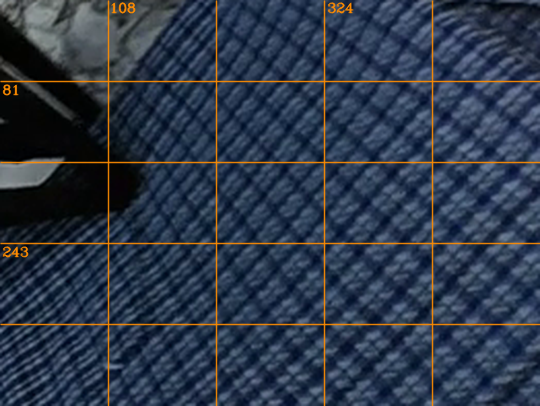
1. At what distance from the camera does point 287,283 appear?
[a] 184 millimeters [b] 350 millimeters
[a] 184 millimeters
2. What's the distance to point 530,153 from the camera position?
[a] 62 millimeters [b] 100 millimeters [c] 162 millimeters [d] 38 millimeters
[c] 162 millimeters
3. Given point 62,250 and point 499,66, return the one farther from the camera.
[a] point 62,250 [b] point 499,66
[a] point 62,250
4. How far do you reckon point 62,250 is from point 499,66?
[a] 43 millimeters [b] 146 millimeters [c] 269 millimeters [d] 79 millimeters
[b] 146 millimeters
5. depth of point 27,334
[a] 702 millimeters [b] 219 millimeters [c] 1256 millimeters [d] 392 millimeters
[b] 219 millimeters
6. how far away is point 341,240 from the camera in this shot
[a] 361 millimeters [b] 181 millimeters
[b] 181 millimeters
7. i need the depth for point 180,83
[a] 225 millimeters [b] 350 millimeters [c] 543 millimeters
[a] 225 millimeters
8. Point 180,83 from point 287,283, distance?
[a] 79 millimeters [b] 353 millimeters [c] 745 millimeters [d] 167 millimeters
[a] 79 millimeters
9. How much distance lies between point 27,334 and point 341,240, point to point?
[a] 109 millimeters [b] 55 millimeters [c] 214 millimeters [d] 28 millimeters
[a] 109 millimeters
